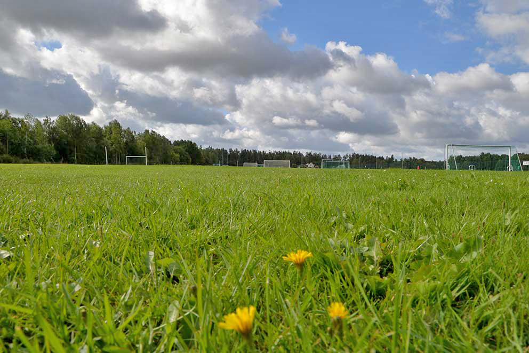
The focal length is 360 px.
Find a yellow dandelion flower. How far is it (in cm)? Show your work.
Location: (240, 320)
Edge pixels: (221, 328), (255, 314)
Apparent size = sqrt((255 - 221)**2 + (328 - 314)**2) = 37 px
Actual size ~ 2.7 cm
Depth = focal length * actual size / apparent size = 360 * 2.7 / 37 = 26.3 cm
